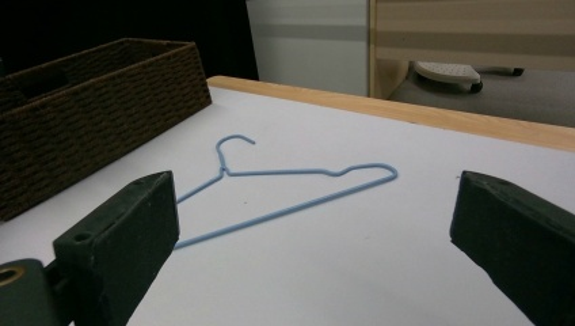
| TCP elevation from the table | 0.16 m. |
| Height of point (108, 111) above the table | 0.08 m. |
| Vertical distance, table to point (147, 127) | 0.03 m. |
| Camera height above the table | 0.23 m. |
